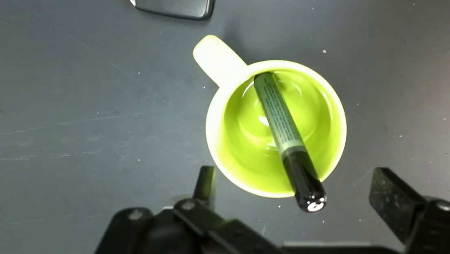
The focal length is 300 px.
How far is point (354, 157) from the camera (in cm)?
27.7
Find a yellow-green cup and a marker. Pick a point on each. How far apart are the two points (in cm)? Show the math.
Yellow-green cup: at (220, 61), depth ≈ 21.2 cm
Marker: at (281, 121), depth ≈ 19.7 cm
Difference in the image plane ≈ 6.0 cm
Depth difference = 21.2 - 19.7 = 1.5 cm
Total distance = sqrt(difference in the image plane^2 + depth difference^2) = sqrt(6.0^2 + 1.5^2) = 6.2 cm
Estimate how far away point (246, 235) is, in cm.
9.1
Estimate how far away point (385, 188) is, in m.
0.147
